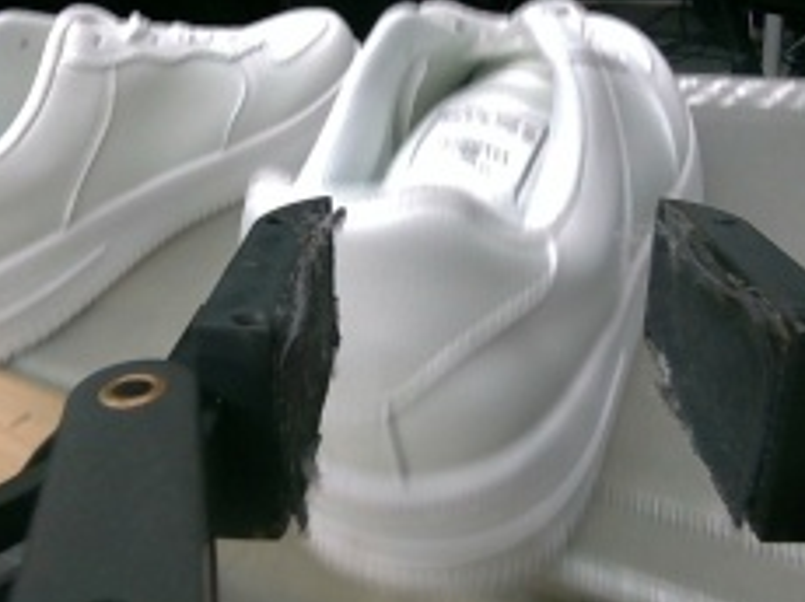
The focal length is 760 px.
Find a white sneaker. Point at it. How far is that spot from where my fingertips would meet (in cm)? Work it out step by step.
Where the fingertips would meet: at (486, 250), depth ≈ 11.2 cm
White sneaker: at (96, 134), depth ≈ 29.6 cm
Forward = object depth - fingertip depth = 29.6 - 11.2 = 18.4 cm
Right of the fingertips ≈ -13.7 cm
Down from the fingertips ≈ -3.4 cm
Total distance = √(forward² + right² + down²) = √(18.4² + (-13.7)² + (-3.4)²) = 23.2 cm
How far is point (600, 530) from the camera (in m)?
0.193
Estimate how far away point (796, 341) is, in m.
0.070
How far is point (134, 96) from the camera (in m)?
0.309
